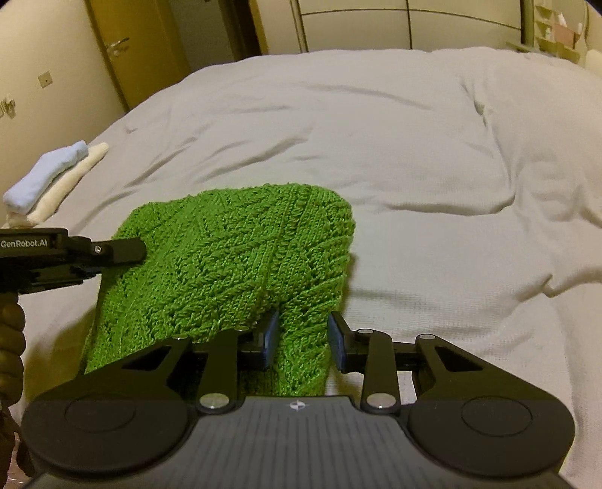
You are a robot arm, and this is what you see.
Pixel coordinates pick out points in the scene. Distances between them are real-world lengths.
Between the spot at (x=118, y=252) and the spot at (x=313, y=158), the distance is 29.7 centimetres.
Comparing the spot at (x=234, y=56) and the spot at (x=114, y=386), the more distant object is the spot at (x=234, y=56).
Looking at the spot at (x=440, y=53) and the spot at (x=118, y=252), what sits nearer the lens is the spot at (x=118, y=252).
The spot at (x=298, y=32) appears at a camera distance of 158.7 centimetres.
